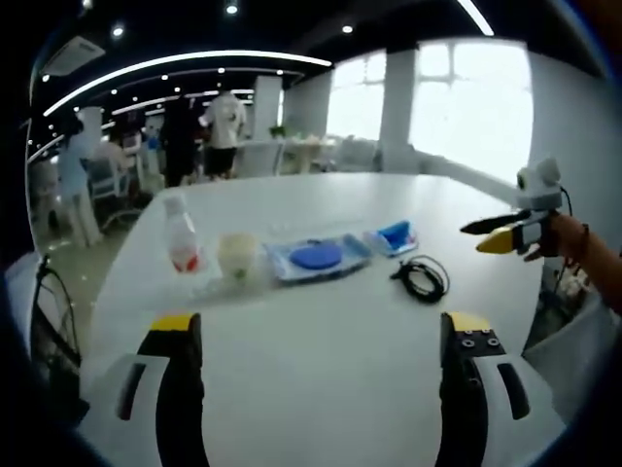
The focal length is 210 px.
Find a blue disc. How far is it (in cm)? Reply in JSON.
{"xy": [318, 257], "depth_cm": 41.1}
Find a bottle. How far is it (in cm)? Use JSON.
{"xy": [182, 242], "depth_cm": 24.0}
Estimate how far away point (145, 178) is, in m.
2.52
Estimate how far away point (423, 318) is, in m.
0.29
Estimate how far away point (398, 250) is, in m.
0.47
